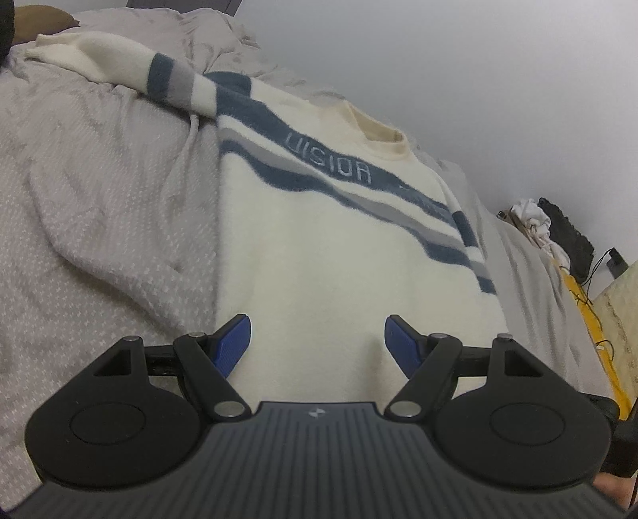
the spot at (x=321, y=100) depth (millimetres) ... 632
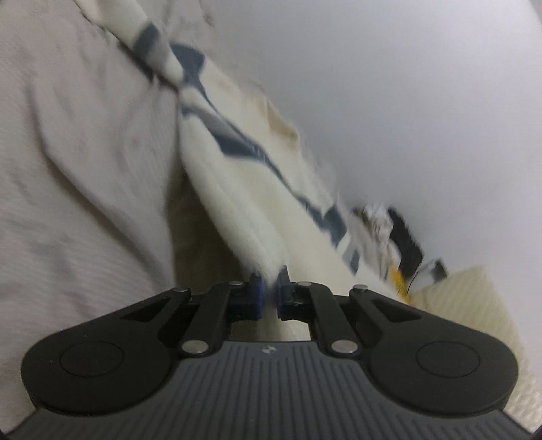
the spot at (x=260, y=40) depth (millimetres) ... 1117
